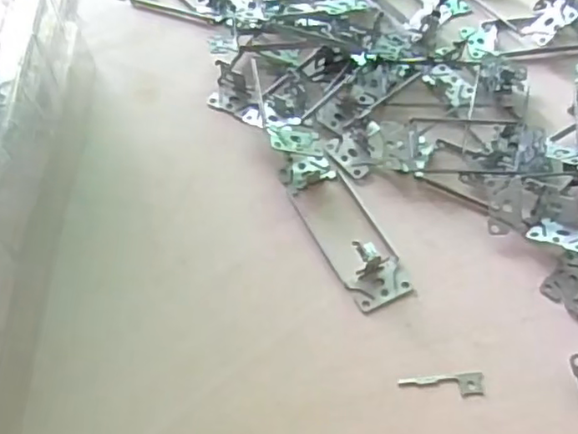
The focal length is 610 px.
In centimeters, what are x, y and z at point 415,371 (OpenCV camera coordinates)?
(6.5, 7.9, 31.4)

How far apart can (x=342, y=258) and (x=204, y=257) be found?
0.259 feet

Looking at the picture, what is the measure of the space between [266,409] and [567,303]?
17.4cm

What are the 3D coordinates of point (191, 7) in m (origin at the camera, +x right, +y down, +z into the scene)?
(-0.073, -0.157, 0.457)

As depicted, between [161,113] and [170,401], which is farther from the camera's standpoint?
[161,113]

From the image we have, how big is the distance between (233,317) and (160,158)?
124 mm

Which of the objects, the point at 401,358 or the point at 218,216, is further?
the point at 218,216

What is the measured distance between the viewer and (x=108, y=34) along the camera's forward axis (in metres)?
0.447

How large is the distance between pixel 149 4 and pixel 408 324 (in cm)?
30.7

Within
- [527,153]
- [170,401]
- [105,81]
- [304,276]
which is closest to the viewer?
[170,401]

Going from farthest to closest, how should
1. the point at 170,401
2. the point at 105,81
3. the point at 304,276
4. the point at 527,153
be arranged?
the point at 105,81, the point at 527,153, the point at 304,276, the point at 170,401

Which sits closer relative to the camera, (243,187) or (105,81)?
(243,187)

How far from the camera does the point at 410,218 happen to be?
14.25 inches

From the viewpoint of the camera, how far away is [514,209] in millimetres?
349

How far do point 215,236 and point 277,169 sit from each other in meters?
0.059

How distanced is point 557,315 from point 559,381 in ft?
0.123

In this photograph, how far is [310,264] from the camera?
0.345 meters

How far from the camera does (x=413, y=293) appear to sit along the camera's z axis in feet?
1.101

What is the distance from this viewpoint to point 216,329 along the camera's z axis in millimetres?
322

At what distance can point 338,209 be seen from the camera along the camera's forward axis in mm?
364

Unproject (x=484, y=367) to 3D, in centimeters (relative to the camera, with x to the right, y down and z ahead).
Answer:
(10.2, 7.8, 31.7)

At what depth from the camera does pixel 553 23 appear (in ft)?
1.406

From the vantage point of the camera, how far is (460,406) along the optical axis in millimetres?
305
